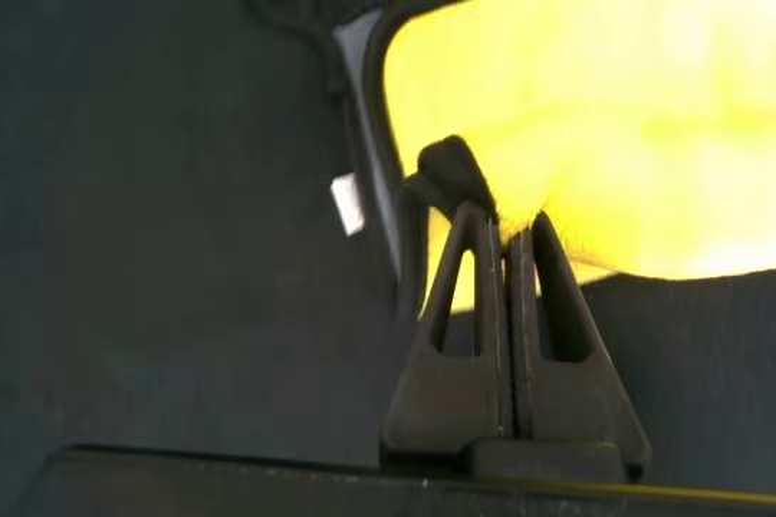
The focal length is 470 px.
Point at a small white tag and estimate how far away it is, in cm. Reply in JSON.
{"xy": [344, 187], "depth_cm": 22.0}
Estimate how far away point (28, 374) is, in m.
0.20
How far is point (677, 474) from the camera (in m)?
0.25
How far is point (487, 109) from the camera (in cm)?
22.2
